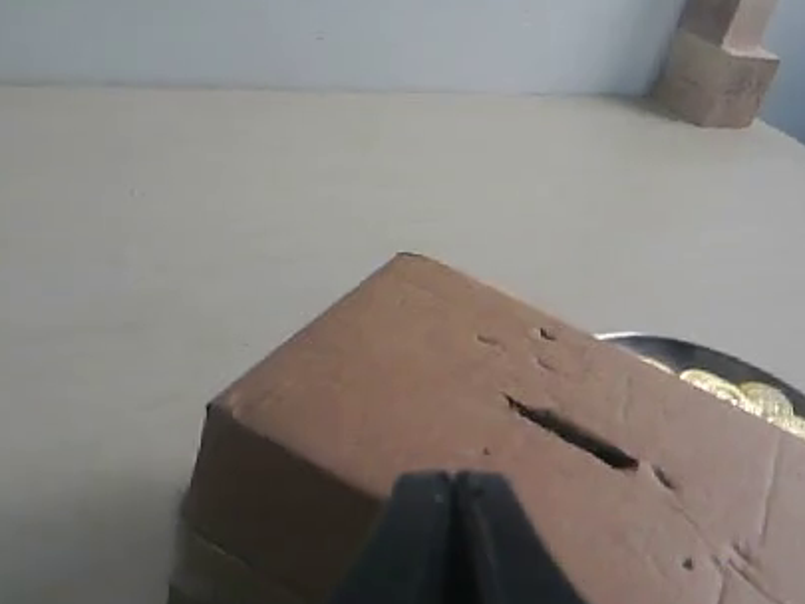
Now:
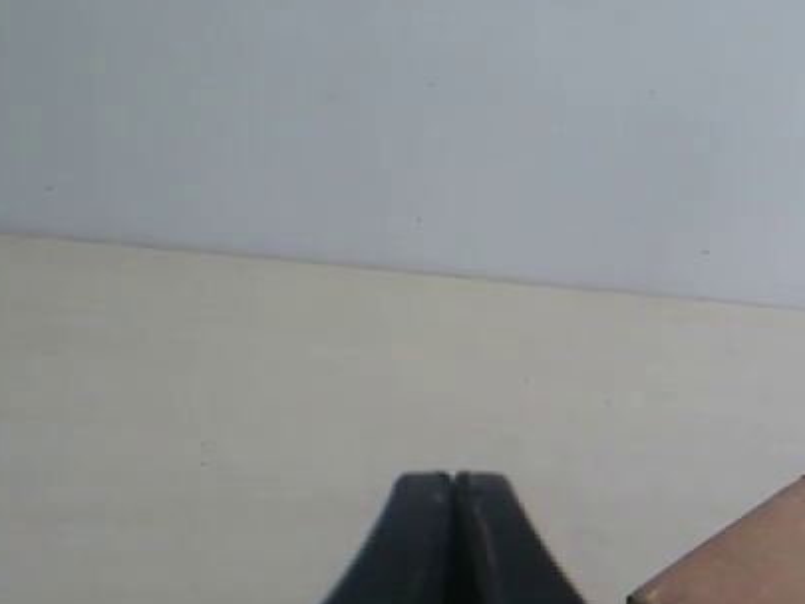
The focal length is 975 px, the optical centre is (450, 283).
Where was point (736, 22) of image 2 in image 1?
out of view
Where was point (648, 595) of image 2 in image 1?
[230, 399]
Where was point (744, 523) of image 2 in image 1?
[335, 310]
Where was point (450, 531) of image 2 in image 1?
on the gripper
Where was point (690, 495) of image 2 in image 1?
[315, 288]
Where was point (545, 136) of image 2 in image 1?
out of view
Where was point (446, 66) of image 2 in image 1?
out of view
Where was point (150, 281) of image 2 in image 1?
out of view
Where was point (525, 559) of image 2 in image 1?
on the gripper
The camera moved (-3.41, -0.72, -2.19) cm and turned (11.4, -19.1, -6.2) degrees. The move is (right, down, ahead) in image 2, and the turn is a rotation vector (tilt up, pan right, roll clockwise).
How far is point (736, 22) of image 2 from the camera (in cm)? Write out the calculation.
Same point in image 1: out of view, so can't triangulate
Estimated depth: about 68.5 cm
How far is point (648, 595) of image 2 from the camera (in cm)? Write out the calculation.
Same point in image 1: (230, 399)
Lens distortion: small
Corrected for the turn = (230, 399) rotated by (-11.4, 19.1, 6.2) degrees = (535, 592)
Disparity in x = 535 - 648 = -113 px
Pixels from centre = 535 - 450 = 85 px
Depth = (focal length * move right - pixels from centre * move ahead) / disparity = (975 * (-3.41) - 85 * (-2.19)) / (-113) = (-3324.75 - (-186.15)) / (-113) = -3138.6 / (-113) = 27.8 cm
